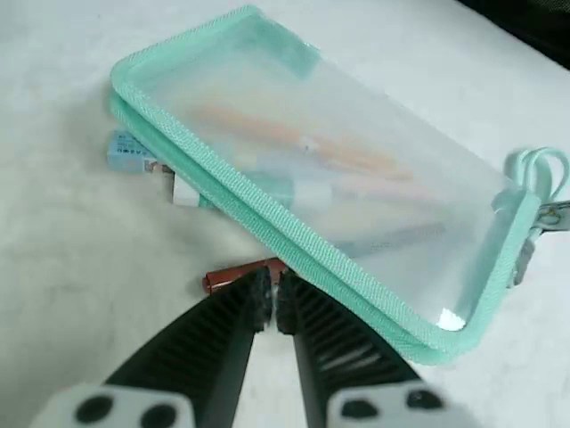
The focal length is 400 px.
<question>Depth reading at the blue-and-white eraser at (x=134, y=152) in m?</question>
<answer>0.197 m</answer>
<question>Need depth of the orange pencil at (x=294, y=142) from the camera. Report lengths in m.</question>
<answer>0.244 m</answer>
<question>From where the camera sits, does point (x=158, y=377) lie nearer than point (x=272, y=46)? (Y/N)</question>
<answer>Y</answer>
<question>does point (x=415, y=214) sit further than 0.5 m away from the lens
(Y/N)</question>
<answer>N</answer>
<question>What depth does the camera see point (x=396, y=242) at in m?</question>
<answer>0.235 m</answer>
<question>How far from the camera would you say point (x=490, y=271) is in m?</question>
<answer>0.194 m</answer>
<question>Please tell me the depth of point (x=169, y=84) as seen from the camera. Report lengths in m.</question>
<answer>0.237 m</answer>
